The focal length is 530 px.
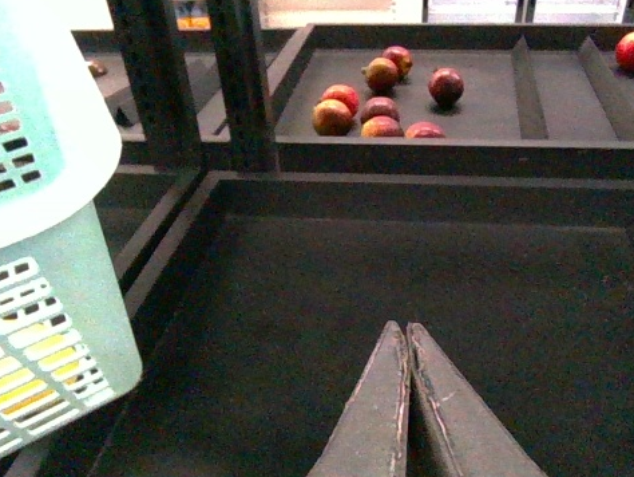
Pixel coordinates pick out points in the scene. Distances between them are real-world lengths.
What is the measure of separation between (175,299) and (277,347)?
16.2 cm

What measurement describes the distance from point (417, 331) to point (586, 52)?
59.74 inches

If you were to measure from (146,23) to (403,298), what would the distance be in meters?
0.542

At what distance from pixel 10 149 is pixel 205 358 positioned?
12.22 inches

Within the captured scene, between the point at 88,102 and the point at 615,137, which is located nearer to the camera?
the point at 88,102

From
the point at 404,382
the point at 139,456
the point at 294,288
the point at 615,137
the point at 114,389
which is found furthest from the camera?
the point at 615,137

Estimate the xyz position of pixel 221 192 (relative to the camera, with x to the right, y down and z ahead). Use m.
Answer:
(-0.154, -0.076, 0.883)

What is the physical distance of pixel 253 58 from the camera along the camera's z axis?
0.800 meters

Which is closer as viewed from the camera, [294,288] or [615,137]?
[294,288]

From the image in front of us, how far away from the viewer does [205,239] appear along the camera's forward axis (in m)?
0.814

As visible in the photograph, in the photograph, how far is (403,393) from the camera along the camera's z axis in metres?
0.080

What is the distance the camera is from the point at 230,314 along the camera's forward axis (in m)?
0.703

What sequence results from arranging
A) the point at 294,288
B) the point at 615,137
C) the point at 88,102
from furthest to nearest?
the point at 615,137
the point at 294,288
the point at 88,102

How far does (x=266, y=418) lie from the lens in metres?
0.572

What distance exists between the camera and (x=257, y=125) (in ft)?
2.787

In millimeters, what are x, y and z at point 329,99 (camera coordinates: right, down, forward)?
(27, -285, 1090)

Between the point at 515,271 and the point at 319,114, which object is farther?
the point at 319,114

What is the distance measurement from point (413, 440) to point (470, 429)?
2.1cm

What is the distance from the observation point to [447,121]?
1.093m

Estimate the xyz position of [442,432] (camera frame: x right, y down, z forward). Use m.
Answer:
(0.017, 0.026, 0.072)

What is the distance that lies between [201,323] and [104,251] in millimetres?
433

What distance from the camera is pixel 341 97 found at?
42.97 inches

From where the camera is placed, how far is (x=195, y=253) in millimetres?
781
